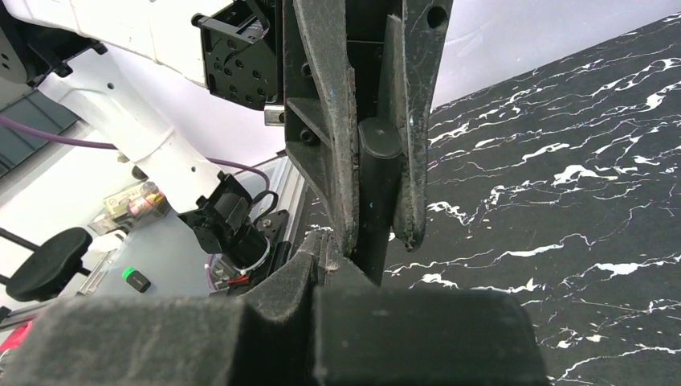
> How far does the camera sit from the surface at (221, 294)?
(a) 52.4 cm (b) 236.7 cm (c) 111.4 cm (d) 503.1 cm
a
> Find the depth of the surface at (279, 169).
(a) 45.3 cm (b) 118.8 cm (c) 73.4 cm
c
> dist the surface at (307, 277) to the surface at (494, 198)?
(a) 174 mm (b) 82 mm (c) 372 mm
c
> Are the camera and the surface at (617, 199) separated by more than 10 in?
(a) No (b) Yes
b
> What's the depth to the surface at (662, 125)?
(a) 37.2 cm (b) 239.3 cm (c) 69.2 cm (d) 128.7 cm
a
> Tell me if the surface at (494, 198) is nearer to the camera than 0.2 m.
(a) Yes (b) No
b
